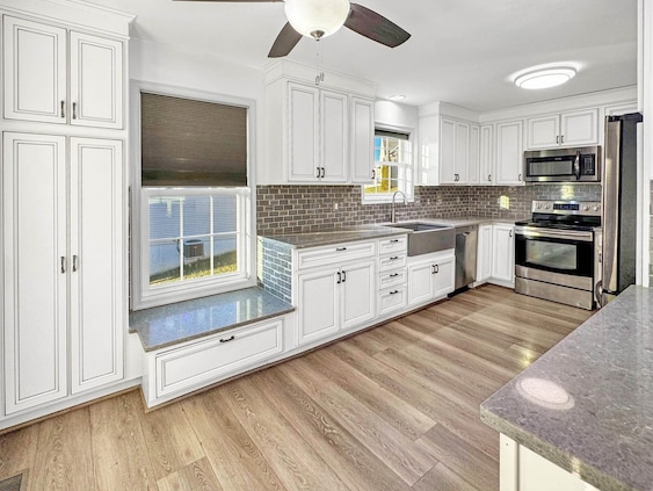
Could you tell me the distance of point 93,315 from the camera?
7.22 ft

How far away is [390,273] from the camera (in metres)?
3.65

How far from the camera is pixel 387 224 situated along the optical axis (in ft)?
14.7

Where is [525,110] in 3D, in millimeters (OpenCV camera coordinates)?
(2610, -1765, 4831)

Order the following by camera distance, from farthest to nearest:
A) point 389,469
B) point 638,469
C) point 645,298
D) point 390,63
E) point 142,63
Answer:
point 390,63, point 142,63, point 389,469, point 645,298, point 638,469

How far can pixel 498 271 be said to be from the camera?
5.01 m

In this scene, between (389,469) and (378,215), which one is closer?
(389,469)

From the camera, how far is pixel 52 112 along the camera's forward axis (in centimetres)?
199

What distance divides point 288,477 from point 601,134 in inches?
190

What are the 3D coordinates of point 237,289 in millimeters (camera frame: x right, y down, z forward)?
(-810, 398, 3217)

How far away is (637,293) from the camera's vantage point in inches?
59.1

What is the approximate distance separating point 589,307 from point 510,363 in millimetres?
1967

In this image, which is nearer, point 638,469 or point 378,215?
point 638,469

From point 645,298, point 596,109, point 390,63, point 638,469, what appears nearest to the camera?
point 638,469

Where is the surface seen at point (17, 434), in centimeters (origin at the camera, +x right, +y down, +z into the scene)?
(-175, 107, 197)

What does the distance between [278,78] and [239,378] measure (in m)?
2.45

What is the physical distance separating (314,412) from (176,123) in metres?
2.34

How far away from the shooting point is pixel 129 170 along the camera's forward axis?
2502 mm

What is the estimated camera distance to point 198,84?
9.40ft

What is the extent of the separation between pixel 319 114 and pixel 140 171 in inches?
62.9

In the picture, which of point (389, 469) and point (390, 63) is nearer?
point (389, 469)

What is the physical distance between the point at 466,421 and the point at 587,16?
268 centimetres

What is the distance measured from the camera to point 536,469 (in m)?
0.69
